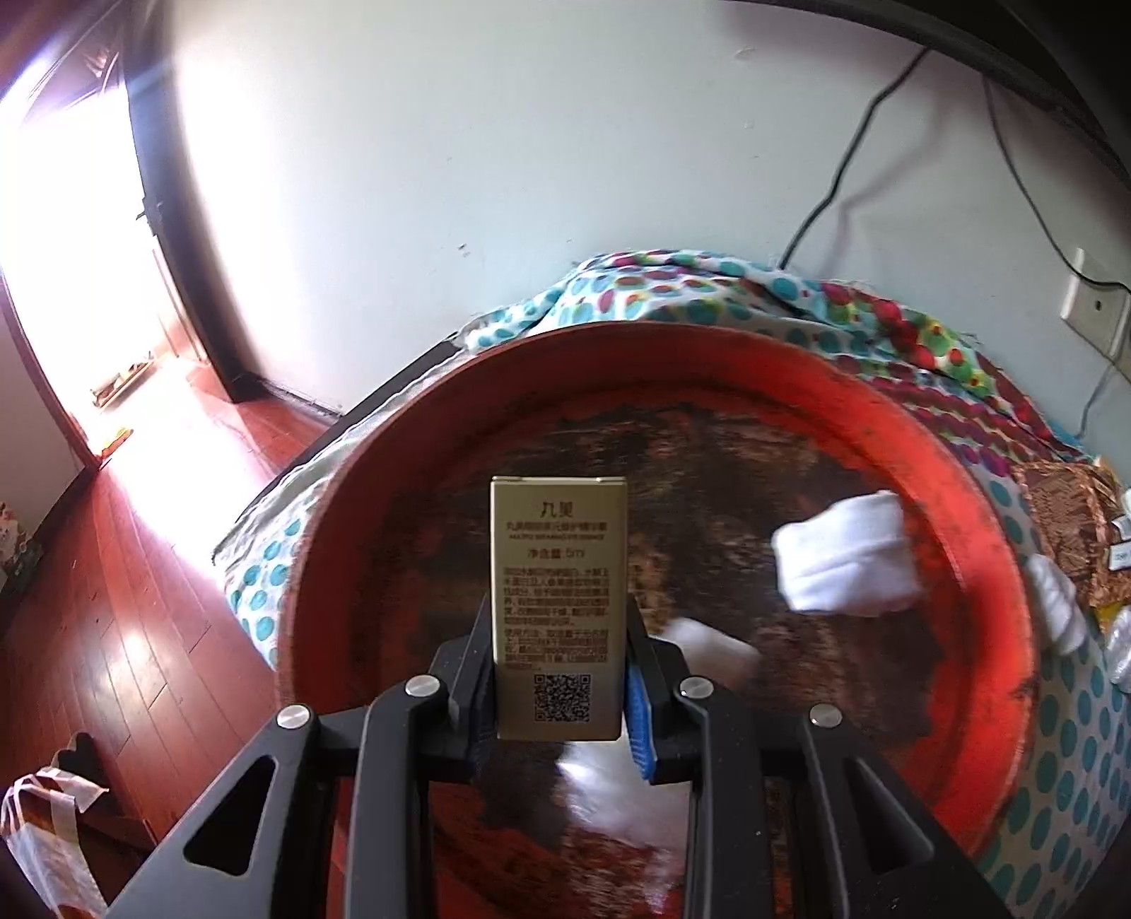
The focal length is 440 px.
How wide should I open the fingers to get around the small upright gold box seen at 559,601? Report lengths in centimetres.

2.8 cm, roughly.

